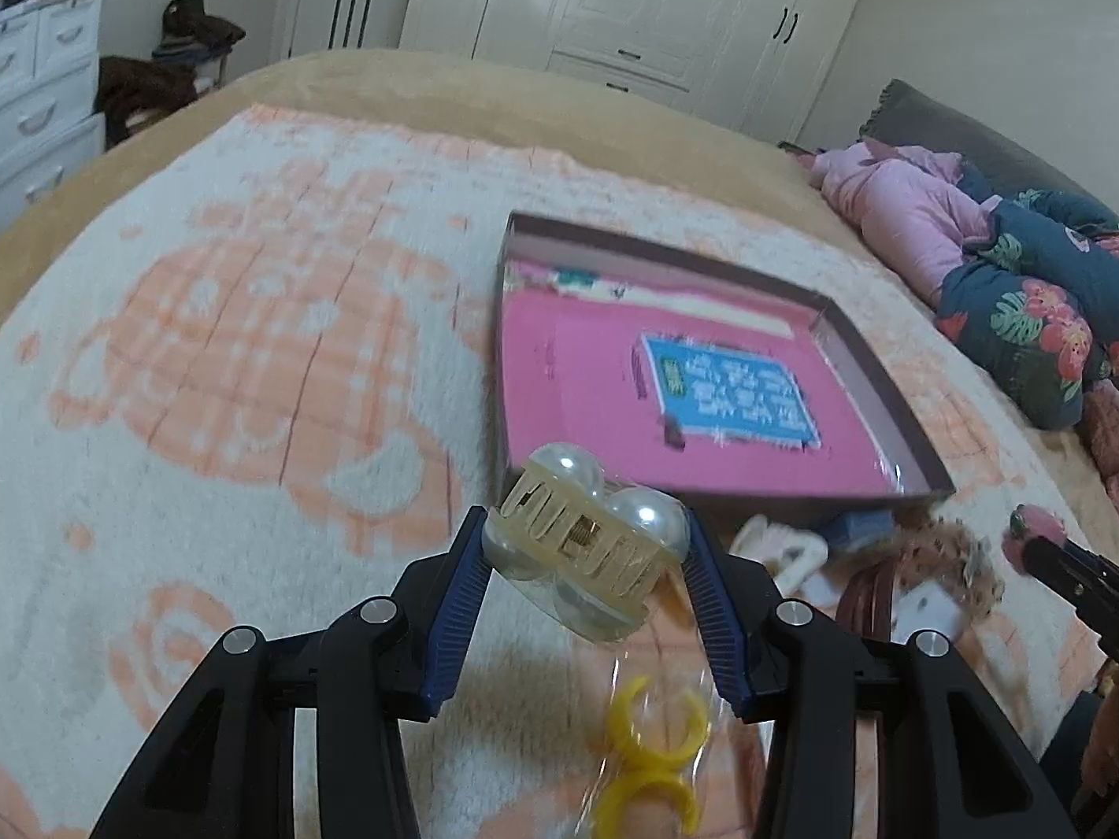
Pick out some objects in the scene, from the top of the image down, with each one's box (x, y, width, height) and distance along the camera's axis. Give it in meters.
- pink blanket: [810, 140, 184, 166]; 0.768 m
- pink box: [497, 213, 457, 314]; 0.307 m
- brown scrunchie: [836, 520, 168, 120]; 0.221 m
- yellow plastic hair clip: [606, 675, 104, 97]; 0.134 m

